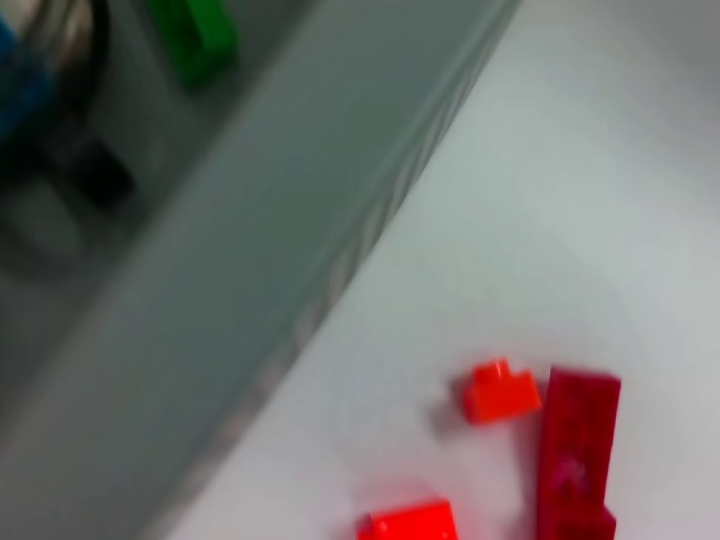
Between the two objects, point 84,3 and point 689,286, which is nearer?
point 84,3

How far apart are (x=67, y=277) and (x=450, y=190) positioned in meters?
0.100

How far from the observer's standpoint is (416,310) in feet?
0.684

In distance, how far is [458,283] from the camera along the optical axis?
210 millimetres

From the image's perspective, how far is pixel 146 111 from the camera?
0.209 metres

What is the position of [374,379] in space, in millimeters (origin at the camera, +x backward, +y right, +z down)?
(-205, 4, 28)

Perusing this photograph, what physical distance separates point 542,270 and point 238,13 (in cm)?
10.5

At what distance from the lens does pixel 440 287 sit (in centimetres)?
21.0

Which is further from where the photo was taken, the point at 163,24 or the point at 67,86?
the point at 163,24

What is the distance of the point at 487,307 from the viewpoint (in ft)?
0.687

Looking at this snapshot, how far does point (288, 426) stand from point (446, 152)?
83 mm

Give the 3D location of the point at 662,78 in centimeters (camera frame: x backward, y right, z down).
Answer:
(-22.1, 8.2, -5.2)

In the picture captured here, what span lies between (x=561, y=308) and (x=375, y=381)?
0.052 m

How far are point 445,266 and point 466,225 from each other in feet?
0.041

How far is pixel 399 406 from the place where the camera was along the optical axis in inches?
8.05

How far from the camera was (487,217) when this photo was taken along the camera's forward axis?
213 millimetres

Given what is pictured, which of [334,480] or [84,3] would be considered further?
[334,480]

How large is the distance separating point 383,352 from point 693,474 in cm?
8.4

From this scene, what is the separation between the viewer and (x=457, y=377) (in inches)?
8.13

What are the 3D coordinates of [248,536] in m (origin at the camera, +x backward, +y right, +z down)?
(-0.198, -0.027, 0.066)

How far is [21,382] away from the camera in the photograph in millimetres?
197
